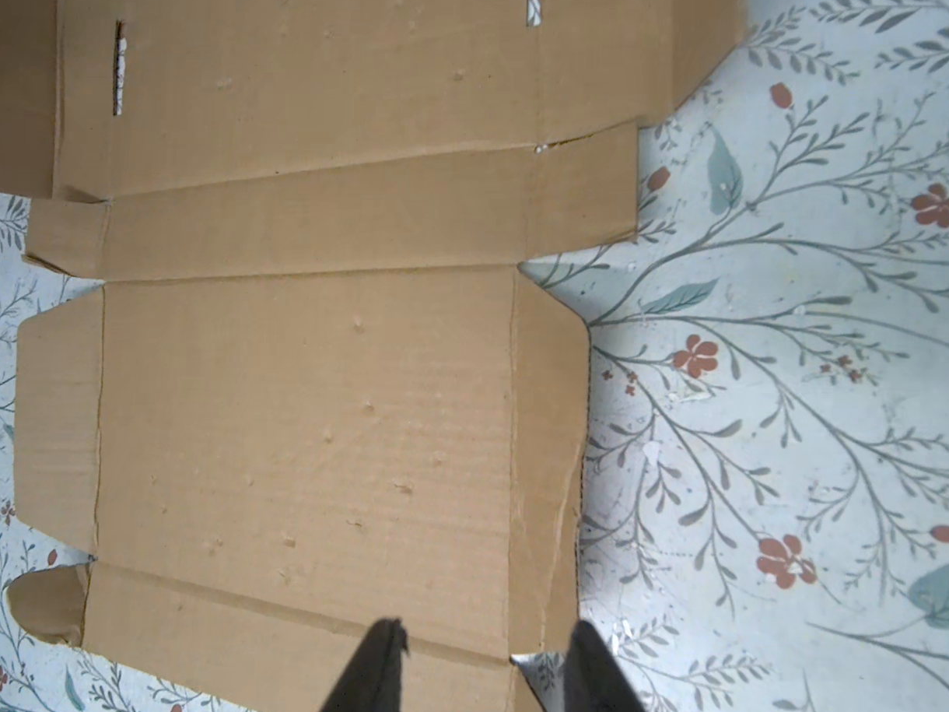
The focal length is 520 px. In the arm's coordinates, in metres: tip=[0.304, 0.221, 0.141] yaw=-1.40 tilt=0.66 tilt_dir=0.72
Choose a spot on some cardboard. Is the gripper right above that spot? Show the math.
Cardboard: pixel (304, 405)
Where the gripper would land: (595, 507)
Error right in the picture: about -0.147 m
Error up in the picture: about 0.038 m
Picture right, in the arm's axes = (cos(yaw), sin(yaw)) = (cos(-1.40), sin(-1.40)) = (0.170, -0.985)
Picture up, in the arm's axes = (-sin(yaw), cos(yaw)) = (0.985, 0.170)
Move = error right * picture right + error up * picture up = -0.147 * (0.170, -0.985) + 0.038 * (0.985, 0.170) = (0.012, 0.151) m
Goal = tip + move = (0.304, 0.221) + (0.012, 0.151) = (0.316, 0.372) m
Length of the move = sqrt(0.012^2 + 0.151^2) = 0.151 m
Lined up (within 0.02 m)? 0.151 >= 0.02, so no
